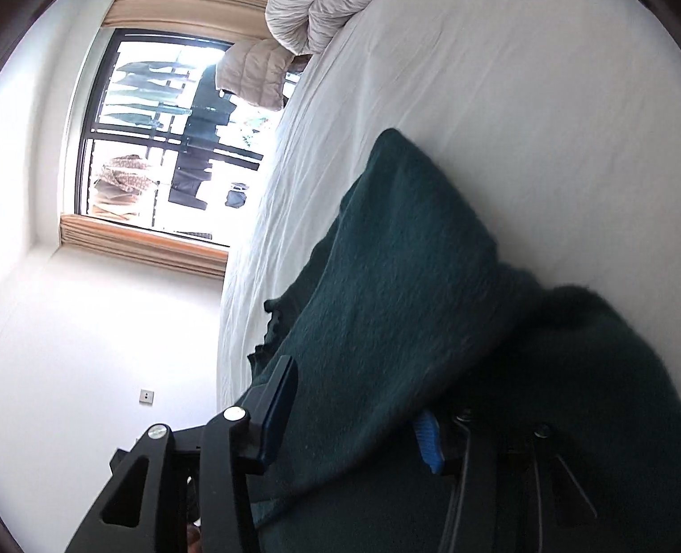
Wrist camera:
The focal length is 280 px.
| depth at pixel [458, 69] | 14 cm. |
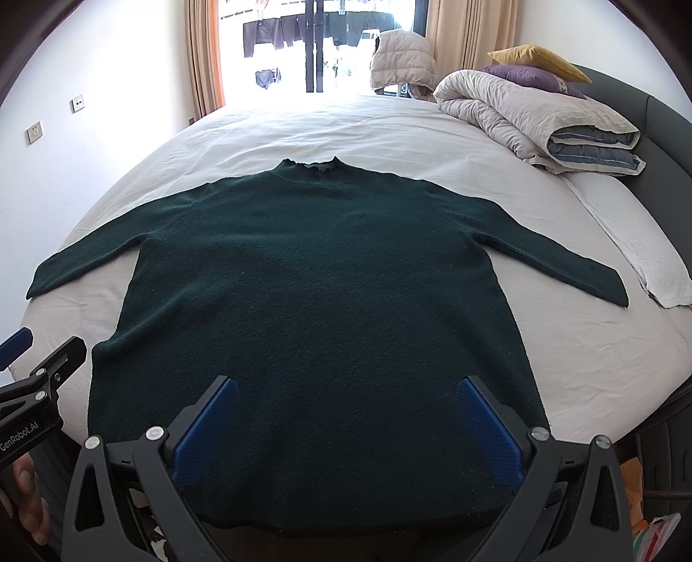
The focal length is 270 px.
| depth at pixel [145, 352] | 21 cm. |
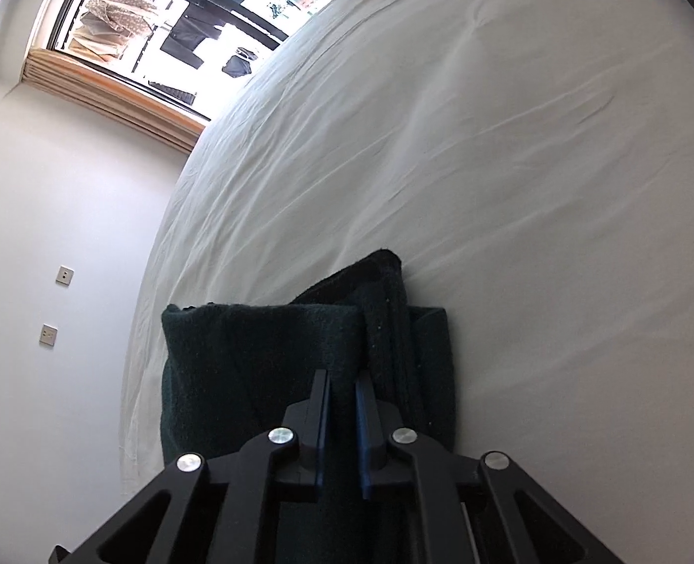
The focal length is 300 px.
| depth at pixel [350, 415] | 11 cm. |
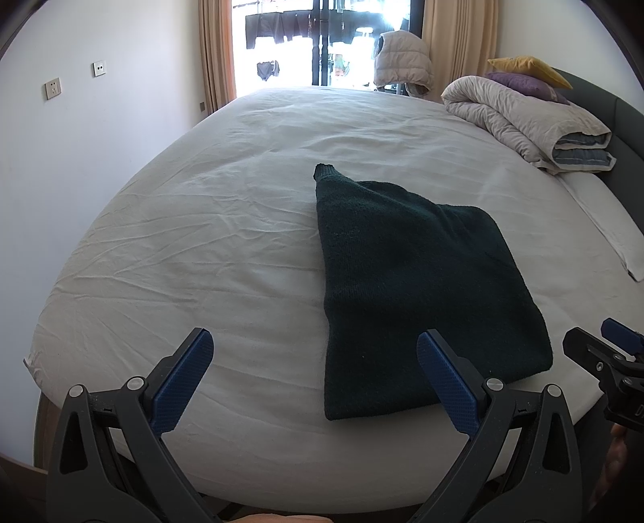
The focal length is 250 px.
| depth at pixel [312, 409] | 21 cm. |
